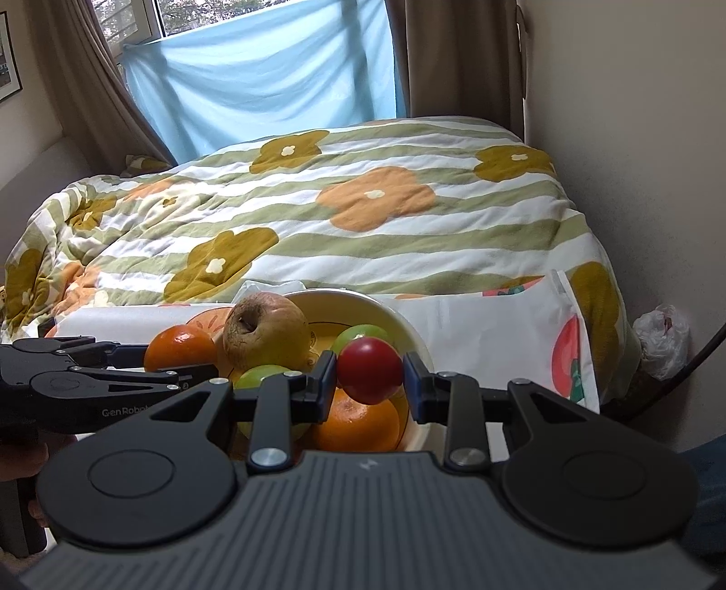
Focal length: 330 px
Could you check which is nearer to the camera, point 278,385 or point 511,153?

point 278,385

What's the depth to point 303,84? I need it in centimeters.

around 133.6 centimeters

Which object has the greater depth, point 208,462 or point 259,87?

point 259,87

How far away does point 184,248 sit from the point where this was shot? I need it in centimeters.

around 82.9 centimeters

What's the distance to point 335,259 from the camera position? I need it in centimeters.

around 67.8 centimeters

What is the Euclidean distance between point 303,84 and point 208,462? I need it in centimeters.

around 159.7 centimeters

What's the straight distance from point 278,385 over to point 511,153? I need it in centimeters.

around 98.1 centimeters

